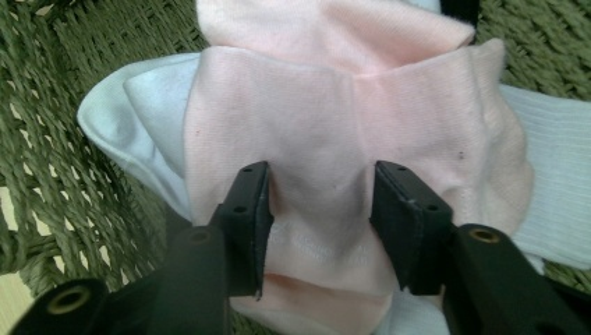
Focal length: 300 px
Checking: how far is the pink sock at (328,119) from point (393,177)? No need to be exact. around 33mm
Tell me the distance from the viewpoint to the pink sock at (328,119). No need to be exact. around 104mm
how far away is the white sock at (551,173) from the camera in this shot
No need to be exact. around 124mm
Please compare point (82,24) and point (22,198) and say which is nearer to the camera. point (22,198)
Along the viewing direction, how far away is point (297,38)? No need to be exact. around 104mm
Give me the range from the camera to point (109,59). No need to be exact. around 175mm
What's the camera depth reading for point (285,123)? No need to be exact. around 106mm
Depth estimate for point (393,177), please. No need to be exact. around 82mm
